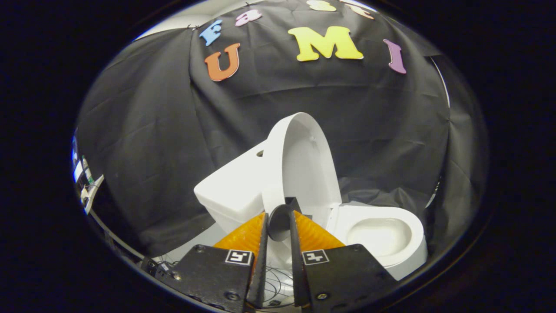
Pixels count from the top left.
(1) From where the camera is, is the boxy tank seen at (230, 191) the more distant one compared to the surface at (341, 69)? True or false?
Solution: False
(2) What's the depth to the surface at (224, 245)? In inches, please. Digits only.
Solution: 3.0
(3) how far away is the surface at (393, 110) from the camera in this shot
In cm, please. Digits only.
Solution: 60.4
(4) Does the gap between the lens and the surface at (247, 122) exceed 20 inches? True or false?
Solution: True
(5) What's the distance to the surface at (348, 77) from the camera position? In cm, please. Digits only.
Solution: 59.9
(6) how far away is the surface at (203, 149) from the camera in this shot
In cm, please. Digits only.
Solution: 96.2
